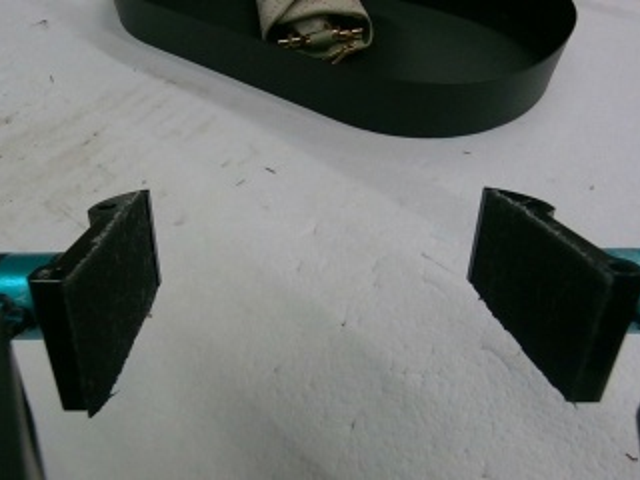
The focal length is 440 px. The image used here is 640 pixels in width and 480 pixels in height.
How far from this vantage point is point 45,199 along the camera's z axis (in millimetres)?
181

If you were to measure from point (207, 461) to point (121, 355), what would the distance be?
53mm

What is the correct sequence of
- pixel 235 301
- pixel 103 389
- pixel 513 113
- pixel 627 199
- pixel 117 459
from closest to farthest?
pixel 103 389 → pixel 117 459 → pixel 235 301 → pixel 627 199 → pixel 513 113

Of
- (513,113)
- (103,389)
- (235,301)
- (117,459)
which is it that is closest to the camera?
(103,389)

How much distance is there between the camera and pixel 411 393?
0.437 feet

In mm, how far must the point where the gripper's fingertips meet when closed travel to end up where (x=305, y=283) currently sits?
45

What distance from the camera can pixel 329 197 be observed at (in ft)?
0.600

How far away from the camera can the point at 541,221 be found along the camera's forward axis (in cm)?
9.1

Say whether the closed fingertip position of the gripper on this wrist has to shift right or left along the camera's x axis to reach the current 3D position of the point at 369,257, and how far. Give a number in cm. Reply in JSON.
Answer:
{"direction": "right", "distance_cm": 2.0}

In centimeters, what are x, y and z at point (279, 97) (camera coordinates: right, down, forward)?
(-2.2, -7.5, 22.8)

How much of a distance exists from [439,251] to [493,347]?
3.9 centimetres

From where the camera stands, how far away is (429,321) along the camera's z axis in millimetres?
148

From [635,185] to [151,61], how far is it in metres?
0.252

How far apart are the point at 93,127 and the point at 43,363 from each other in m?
0.128

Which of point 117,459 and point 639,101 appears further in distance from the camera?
point 639,101

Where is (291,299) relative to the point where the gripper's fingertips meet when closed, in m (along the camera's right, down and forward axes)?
(-0.009, 0.014, 0.039)

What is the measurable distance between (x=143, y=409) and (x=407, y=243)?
0.354ft

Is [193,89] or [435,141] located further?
[193,89]

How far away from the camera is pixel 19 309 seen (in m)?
0.071

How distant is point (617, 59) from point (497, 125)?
0.100 metres

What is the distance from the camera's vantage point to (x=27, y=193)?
0.600ft

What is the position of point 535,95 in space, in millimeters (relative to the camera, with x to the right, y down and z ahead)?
(103, -70, 219)

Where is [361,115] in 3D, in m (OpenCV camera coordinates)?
(0.019, -0.059, 0.208)

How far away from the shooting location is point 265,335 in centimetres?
14.4

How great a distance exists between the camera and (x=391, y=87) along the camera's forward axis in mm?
192

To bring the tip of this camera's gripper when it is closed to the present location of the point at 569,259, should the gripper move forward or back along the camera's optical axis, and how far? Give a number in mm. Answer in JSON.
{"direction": "back", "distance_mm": 30}
